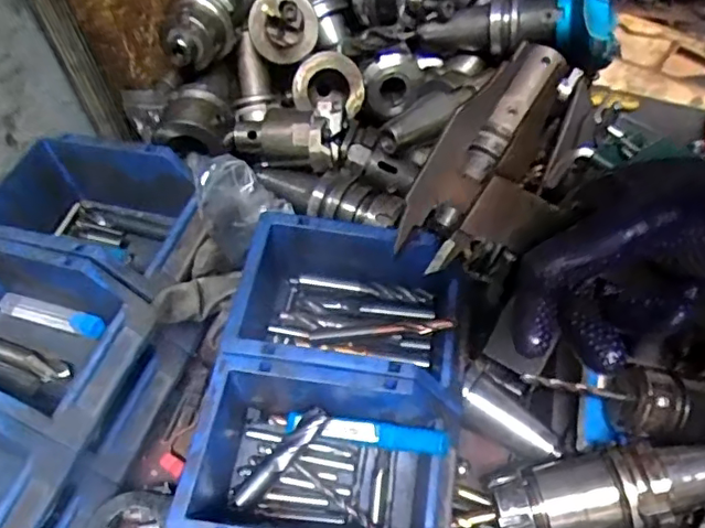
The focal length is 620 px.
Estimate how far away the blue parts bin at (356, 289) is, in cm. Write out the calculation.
Opposite edges: (234, 294), (461, 327)
Real size ≈ 15.4 cm
Apparent size = √((461 - 234)² + (327 - 294)²) = 229 px
Depth = focal length · real size / apparent size = 620 · 15.4 / 229 = 41.7 cm
